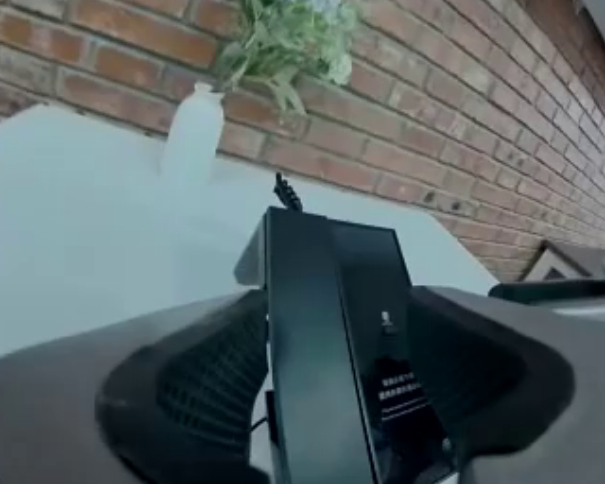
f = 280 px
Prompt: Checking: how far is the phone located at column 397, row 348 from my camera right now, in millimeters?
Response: About 192 mm

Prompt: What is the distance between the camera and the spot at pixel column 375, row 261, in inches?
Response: About 9 in

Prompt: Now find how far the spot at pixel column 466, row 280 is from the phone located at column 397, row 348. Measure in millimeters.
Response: About 335 mm

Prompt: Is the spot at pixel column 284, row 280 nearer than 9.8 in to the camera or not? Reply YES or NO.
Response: YES

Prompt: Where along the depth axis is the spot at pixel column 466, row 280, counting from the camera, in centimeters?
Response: About 45 cm

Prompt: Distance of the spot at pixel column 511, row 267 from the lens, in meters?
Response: About 0.99 m

